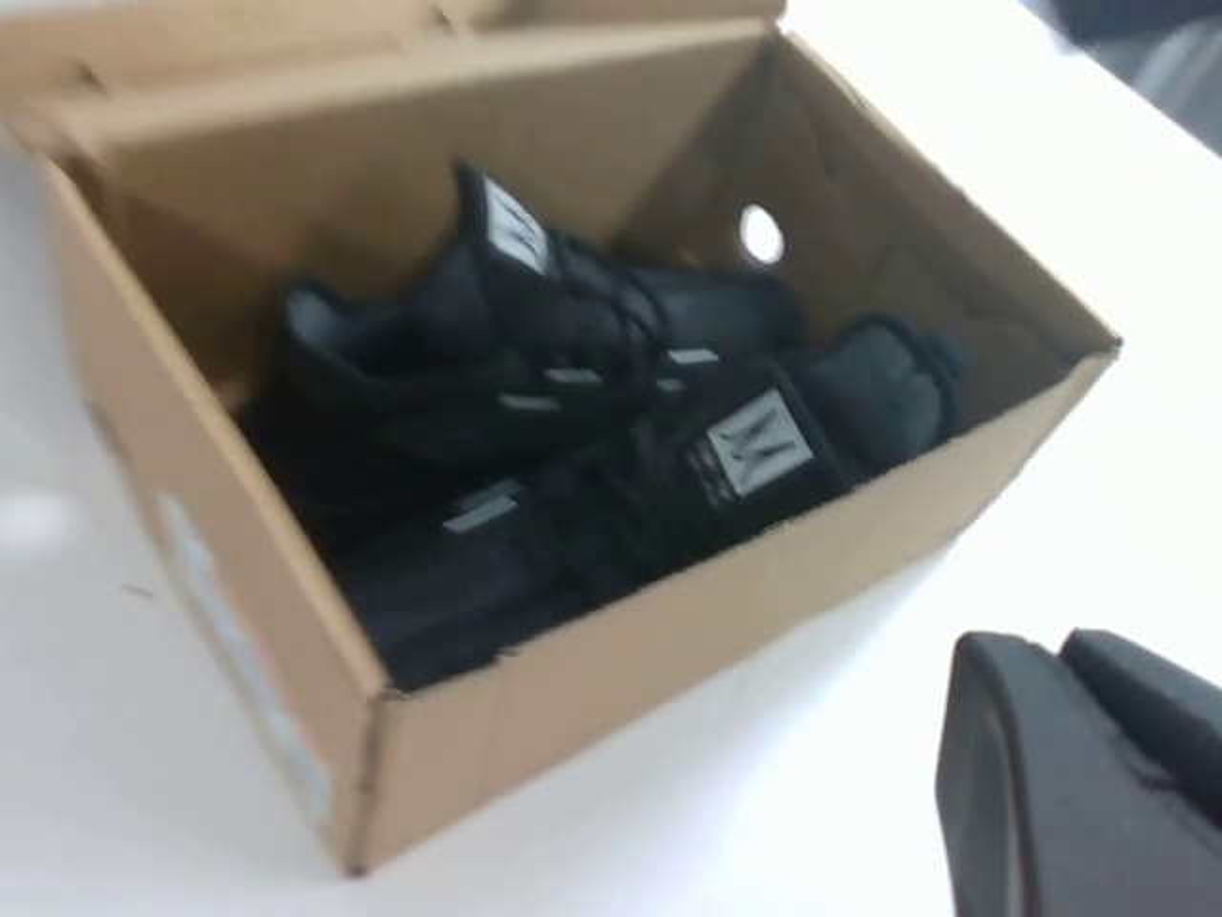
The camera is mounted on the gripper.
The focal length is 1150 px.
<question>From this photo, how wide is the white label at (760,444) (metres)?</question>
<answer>0.029 metres</answer>
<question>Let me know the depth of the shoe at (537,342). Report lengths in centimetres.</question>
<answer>42.2 centimetres</answer>
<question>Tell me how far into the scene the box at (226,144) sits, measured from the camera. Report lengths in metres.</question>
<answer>0.389 metres</answer>
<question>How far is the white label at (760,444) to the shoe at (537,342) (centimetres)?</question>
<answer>9.2 centimetres</answer>
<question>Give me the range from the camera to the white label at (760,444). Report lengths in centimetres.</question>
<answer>39.0 centimetres</answer>
